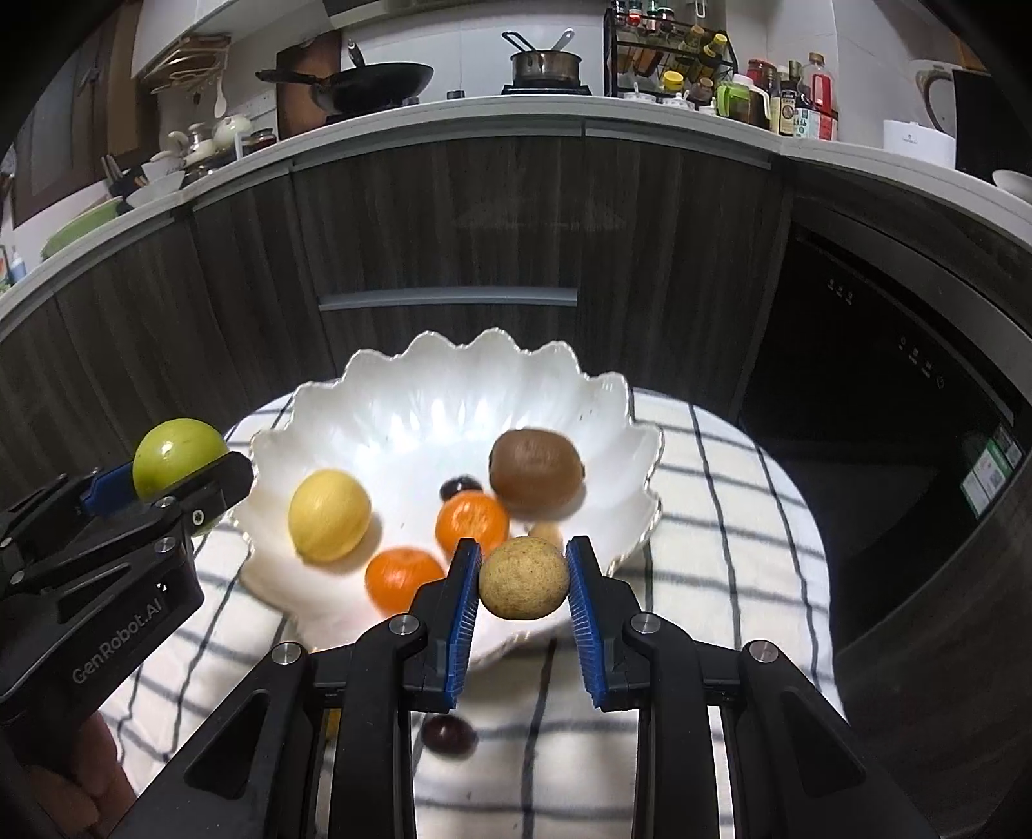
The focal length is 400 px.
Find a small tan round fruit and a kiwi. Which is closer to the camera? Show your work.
Small tan round fruit: pixel (524, 579), depth ≈ 10.4 cm
Kiwi: pixel (534, 472), depth ≈ 25.0 cm
Comparison: 10.4 < 25.0
Answer: small tan round fruit
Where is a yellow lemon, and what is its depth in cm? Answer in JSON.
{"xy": [329, 515], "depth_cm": 22.3}
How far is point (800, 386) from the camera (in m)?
0.58
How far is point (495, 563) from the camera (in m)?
0.11
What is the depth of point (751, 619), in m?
0.21
